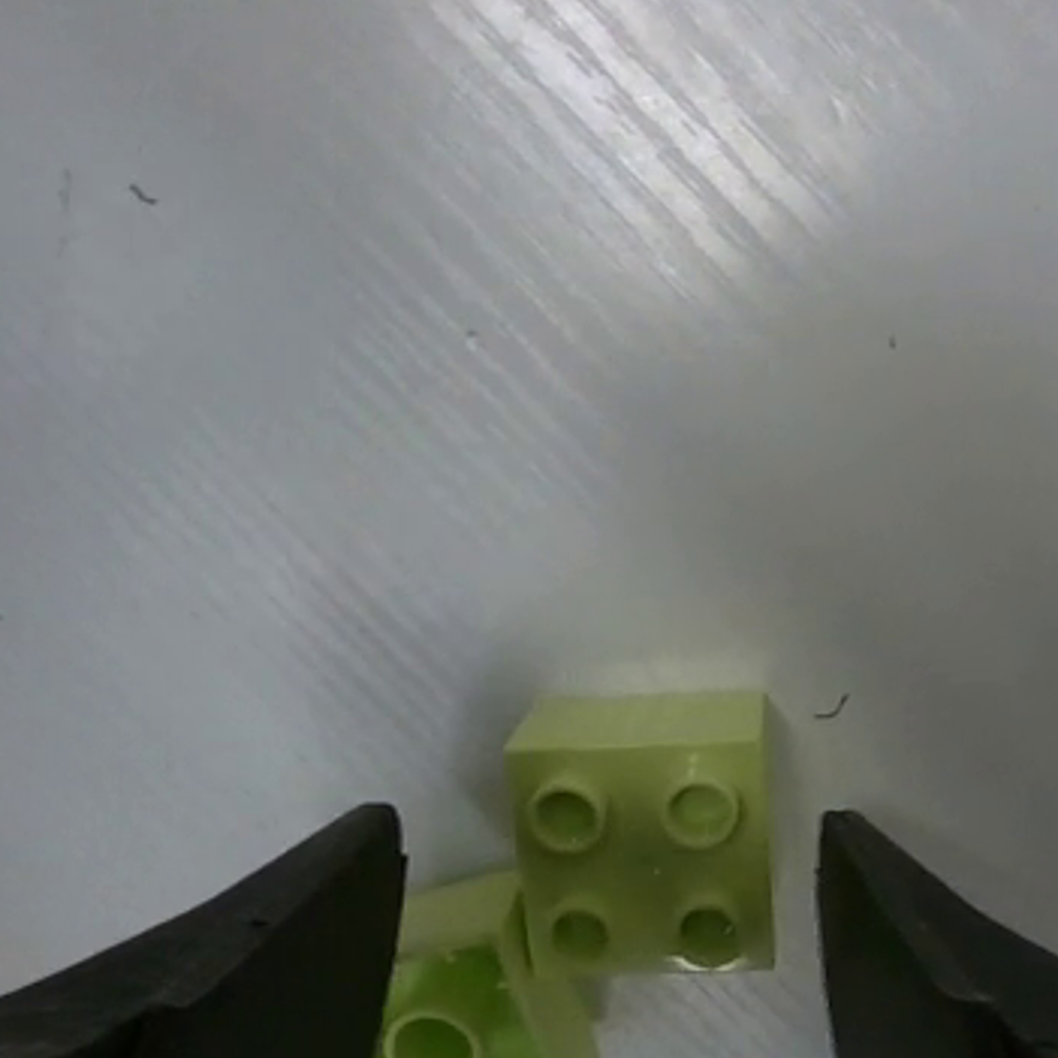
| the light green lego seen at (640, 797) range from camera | 14.1 centimeters |
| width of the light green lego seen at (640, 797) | 3.0 centimeters |
